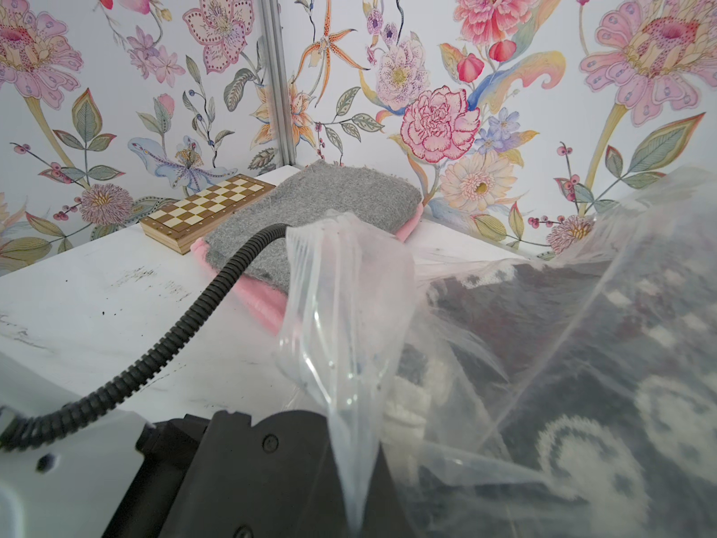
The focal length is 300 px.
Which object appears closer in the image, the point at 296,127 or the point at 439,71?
the point at 439,71

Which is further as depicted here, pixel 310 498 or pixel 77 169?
pixel 77 169

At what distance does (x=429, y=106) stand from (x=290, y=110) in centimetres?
40.9

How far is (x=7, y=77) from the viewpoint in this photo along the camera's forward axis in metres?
0.43

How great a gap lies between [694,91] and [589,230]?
19.4 cm

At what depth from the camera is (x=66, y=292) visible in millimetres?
443

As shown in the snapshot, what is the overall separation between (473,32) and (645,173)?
31.8cm

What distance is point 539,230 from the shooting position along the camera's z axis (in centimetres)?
53.7

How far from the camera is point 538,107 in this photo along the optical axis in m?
0.47

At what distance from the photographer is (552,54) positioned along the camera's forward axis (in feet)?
1.40

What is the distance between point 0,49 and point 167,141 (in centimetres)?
25.1

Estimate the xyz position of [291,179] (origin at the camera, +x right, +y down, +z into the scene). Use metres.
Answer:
(-0.118, -0.148, 0.523)

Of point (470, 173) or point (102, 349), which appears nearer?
point (102, 349)

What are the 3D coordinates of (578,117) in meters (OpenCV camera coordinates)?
(0.322, -0.207, 0.440)

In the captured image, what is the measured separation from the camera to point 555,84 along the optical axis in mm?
440

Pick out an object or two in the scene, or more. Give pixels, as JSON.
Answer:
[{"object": "vacuum bag", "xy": [341, 289]}]

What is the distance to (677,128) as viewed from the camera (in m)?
0.39

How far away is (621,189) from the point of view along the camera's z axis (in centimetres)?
44.7
